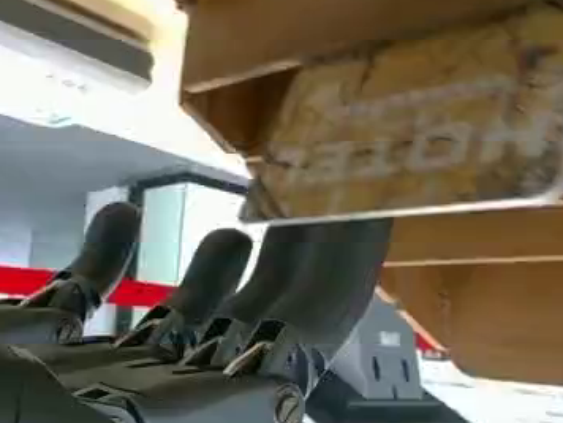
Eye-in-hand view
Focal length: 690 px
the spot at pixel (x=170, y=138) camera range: 474 millimetres.
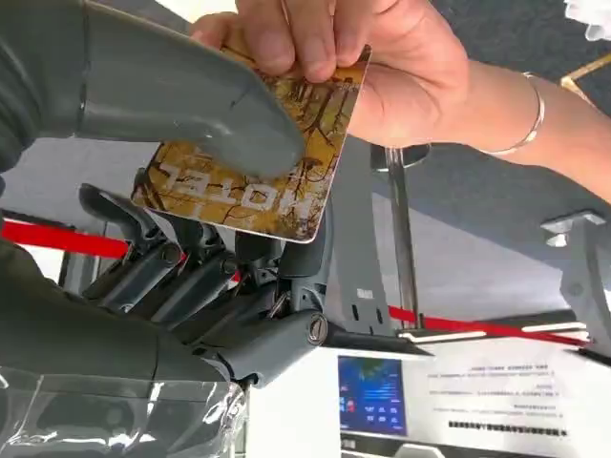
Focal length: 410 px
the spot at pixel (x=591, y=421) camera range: 5755 millimetres.
